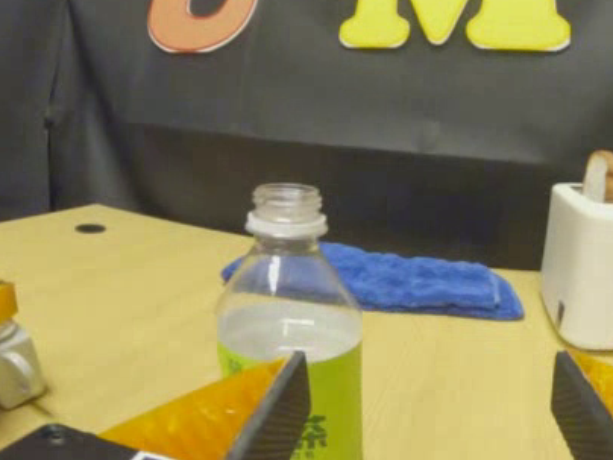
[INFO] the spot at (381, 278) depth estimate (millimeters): 585
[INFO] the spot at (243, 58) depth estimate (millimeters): 798
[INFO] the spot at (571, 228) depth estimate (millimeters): 408
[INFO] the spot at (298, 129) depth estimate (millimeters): 748
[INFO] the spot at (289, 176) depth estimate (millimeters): 774
